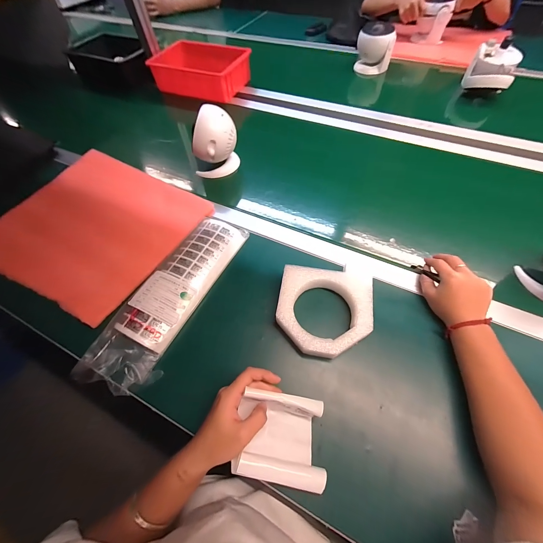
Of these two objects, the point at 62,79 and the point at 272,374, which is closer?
the point at 272,374

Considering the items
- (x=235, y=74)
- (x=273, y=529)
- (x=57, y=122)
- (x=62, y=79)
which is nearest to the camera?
(x=273, y=529)

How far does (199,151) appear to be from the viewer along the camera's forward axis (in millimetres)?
545

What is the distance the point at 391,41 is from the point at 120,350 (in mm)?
1141

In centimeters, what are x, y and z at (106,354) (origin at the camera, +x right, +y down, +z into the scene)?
(-24.7, 12.4, 36.6)

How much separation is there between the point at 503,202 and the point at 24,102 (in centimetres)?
171.5

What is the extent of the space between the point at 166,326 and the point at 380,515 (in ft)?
1.235

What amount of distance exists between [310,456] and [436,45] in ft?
4.539

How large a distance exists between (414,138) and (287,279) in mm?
599

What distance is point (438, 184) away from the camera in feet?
2.238

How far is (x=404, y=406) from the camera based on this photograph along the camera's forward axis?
0.341 meters

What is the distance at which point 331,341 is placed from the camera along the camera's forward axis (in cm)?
35.8

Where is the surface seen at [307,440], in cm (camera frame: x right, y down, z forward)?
(4.8, 22.6, 32.8)

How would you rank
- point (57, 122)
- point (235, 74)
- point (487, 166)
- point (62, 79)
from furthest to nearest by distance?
1. point (57, 122)
2. point (62, 79)
3. point (235, 74)
4. point (487, 166)

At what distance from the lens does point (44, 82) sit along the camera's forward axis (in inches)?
38.13

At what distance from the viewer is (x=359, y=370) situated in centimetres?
36.8

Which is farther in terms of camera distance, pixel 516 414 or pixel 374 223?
pixel 374 223

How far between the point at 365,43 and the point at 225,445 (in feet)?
3.782

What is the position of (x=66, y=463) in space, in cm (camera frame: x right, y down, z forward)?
(-88.3, 82.6, 105.6)

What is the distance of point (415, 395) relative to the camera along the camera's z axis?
0.348 metres

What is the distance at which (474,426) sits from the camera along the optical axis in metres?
0.314

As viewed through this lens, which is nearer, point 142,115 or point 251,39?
point 142,115

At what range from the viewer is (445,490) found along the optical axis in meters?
0.295
